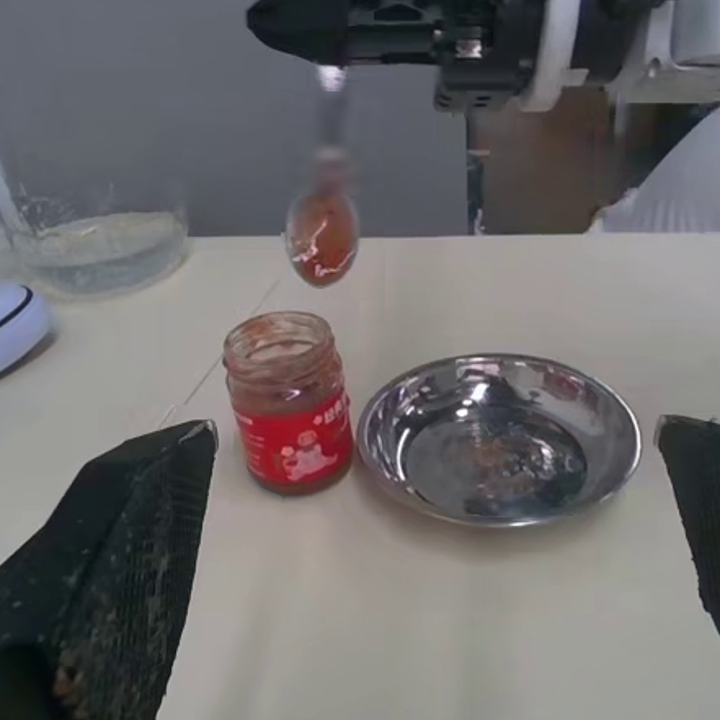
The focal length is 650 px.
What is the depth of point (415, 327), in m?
0.465
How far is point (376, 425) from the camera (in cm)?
34.1
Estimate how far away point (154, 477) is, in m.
0.076
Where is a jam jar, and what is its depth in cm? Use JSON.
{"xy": [284, 382], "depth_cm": 29.9}
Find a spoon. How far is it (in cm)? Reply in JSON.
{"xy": [322, 239], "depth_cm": 23.6}
